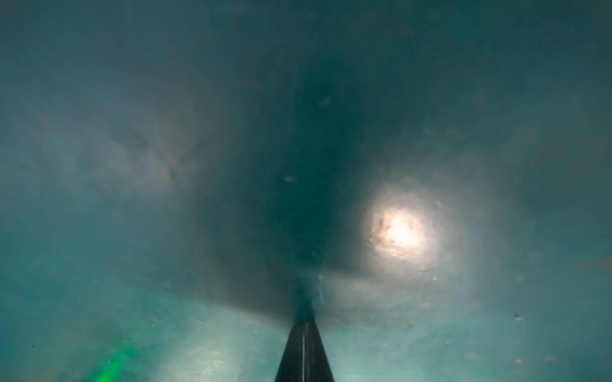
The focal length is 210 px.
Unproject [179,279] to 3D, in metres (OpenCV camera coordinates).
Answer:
(-0.049, 0.028, 0.085)

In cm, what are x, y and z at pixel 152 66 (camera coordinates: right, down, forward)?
(-3.5, -3.1, 5.1)

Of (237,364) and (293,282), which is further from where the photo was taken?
(237,364)

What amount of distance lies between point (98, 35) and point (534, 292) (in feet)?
0.480

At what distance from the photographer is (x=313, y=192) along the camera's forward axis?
0.064 m

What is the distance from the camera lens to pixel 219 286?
0.280 feet

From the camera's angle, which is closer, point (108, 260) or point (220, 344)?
point (108, 260)

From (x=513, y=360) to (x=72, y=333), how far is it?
21.3 cm

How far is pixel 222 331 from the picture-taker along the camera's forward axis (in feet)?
0.327

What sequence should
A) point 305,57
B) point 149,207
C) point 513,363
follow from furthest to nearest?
1. point 513,363
2. point 149,207
3. point 305,57

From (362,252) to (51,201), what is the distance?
0.105 m

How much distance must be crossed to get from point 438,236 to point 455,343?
0.187 feet

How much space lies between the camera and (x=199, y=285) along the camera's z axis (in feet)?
0.282

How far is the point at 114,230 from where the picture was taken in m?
0.075

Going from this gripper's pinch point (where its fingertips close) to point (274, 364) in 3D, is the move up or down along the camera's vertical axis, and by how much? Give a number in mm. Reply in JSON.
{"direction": "down", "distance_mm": 27}

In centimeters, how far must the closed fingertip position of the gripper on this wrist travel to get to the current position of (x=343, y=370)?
3.7

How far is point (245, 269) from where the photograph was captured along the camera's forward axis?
0.264 ft

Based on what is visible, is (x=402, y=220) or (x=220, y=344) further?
(x=220, y=344)

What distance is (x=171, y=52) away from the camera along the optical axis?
4.9cm

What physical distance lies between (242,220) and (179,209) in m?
0.020

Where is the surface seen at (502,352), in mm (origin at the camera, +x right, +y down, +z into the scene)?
(88, 60, 93)

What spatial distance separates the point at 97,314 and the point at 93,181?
71 mm

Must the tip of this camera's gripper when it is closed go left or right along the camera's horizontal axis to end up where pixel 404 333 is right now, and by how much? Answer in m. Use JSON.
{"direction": "right", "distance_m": 0.043}

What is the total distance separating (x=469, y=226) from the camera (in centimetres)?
6.5

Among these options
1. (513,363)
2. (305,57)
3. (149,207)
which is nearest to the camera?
(305,57)

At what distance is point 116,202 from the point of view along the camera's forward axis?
0.070 meters

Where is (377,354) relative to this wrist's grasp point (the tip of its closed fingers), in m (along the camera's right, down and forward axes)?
(0.035, 0.015, 0.004)
